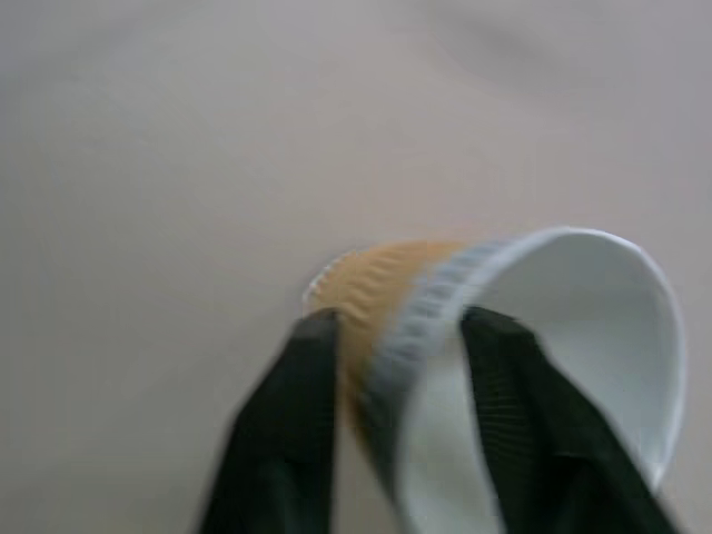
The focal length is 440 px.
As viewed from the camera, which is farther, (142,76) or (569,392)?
(142,76)

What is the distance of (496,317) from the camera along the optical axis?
0.281ft

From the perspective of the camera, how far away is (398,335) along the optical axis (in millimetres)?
85

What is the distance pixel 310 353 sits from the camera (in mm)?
75

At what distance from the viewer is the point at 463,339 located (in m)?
0.088

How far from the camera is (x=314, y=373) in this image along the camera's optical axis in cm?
7.1

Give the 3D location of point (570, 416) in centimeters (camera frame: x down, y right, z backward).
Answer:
(2.2, 3.2, -6.4)

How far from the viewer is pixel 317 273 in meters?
0.152

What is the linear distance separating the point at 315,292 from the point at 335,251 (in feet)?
0.052

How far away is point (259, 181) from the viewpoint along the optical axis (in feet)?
0.473

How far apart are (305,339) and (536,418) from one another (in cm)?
3.9

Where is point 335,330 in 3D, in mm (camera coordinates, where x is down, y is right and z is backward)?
(12, -3, -82)

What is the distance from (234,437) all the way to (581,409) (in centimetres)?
5.2

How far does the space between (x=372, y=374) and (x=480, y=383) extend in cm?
2.1

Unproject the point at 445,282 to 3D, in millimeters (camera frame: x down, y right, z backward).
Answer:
(3, 19, -89)

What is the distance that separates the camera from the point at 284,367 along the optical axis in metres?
0.073

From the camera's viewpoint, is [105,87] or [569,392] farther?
[105,87]

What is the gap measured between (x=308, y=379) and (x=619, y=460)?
0.046 metres

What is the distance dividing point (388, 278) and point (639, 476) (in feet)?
0.191

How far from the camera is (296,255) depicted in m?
0.149
